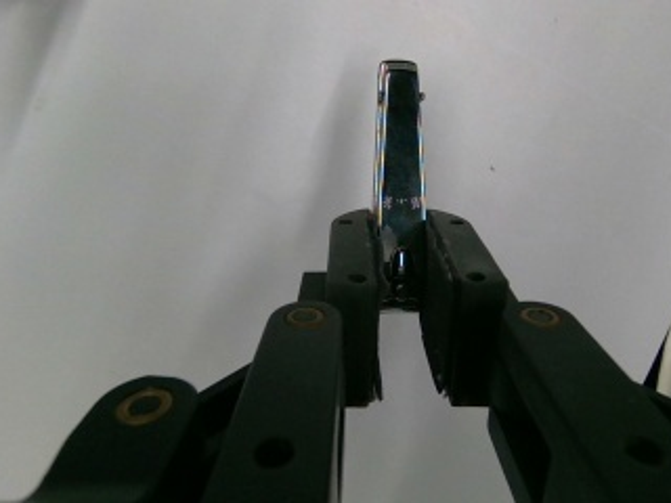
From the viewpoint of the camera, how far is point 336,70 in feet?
0.416

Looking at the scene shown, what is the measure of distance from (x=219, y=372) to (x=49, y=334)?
0.151ft

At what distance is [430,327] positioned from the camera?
9.2 centimetres

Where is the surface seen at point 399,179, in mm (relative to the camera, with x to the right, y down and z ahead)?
(14, -15, 95)

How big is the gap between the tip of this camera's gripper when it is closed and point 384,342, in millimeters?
32

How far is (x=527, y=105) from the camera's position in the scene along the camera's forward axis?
13.2 centimetres

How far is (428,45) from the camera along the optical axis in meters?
0.128

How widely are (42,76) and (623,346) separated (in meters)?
0.188

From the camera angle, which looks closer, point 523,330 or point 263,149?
point 523,330

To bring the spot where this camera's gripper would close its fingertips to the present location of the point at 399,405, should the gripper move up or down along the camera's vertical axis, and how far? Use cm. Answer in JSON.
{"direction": "down", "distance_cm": 4.0}

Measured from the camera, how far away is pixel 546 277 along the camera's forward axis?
0.139 metres

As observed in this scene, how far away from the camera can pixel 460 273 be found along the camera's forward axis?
0.258 feet

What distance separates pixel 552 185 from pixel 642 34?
0.054 meters

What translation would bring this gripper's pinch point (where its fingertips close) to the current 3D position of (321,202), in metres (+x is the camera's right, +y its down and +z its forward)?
(-0.022, -0.022, 0.018)

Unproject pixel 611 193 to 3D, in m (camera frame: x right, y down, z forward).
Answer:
(0.087, -0.018, 0.137)

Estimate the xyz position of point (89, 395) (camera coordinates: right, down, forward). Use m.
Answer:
(-0.068, 0.040, 0.132)

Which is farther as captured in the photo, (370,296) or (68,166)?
(68,166)

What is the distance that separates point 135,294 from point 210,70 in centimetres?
6.4

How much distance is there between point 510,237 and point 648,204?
0.159ft

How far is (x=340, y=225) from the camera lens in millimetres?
100

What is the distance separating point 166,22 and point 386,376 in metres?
0.116

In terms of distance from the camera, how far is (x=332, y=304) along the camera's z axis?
0.080 m

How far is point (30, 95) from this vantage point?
0.122 m

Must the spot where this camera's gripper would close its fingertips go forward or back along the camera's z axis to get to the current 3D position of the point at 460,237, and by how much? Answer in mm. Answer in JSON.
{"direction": "back", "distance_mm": 21}
